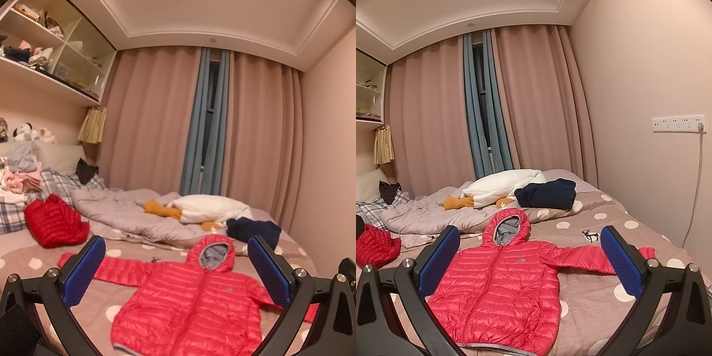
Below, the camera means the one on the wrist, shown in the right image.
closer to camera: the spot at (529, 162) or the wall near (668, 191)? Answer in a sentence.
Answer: In this photo, of the spot at (529, 162) and the wall near (668, 191), the one closer to the camera is the wall near (668, 191).
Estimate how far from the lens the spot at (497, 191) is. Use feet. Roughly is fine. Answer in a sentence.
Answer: The spot at (497, 191) lies at roughly 3 feet from the camera.
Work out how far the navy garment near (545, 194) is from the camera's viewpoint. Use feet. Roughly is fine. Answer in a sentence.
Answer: The camera is separated from the navy garment near (545, 194) by 3 feet.
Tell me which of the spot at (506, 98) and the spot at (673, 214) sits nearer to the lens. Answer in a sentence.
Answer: Comparing how far the spot at (506, 98) and the spot at (673, 214) are from the camera, the nearer is the spot at (673, 214).
